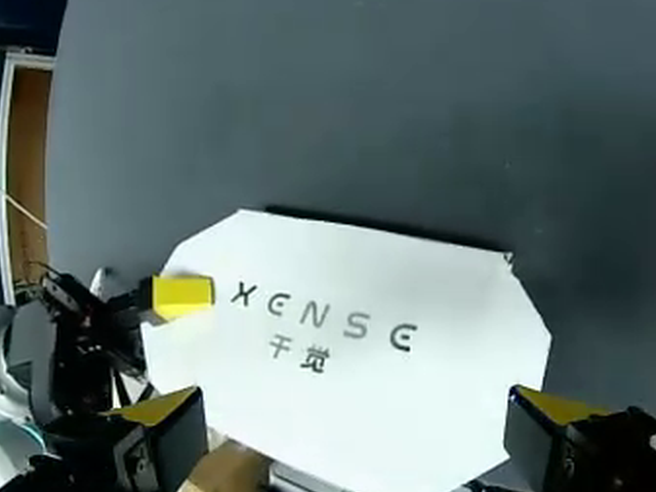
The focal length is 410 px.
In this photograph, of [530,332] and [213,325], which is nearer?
[530,332]

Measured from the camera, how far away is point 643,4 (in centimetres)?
17.4

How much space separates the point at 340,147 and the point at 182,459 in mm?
248

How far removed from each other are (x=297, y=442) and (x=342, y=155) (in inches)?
7.80

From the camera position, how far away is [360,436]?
0.651ft

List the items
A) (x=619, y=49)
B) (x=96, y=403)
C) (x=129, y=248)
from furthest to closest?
1. (x=129, y=248)
2. (x=96, y=403)
3. (x=619, y=49)

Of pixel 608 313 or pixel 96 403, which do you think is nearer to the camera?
pixel 608 313

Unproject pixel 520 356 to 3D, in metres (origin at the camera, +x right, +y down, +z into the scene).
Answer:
(0.100, 0.058, 0.193)

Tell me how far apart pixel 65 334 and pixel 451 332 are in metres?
0.25

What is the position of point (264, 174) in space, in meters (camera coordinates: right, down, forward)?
(-0.053, -0.059, 0.335)

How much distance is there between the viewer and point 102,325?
25.2 centimetres

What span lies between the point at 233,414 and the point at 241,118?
9.50 inches

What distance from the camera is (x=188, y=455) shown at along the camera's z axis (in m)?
0.09

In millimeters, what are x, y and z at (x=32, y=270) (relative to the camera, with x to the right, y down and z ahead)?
(-1084, 82, 1216)

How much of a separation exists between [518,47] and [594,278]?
157mm

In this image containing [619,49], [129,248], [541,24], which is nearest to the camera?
[619,49]

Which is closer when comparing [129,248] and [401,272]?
[401,272]

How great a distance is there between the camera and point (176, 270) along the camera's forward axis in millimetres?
284

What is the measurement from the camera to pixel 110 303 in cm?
26.1

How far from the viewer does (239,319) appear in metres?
0.25

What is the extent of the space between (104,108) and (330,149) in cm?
34.8

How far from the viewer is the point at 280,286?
25.3 centimetres

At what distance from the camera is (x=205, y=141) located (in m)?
0.37
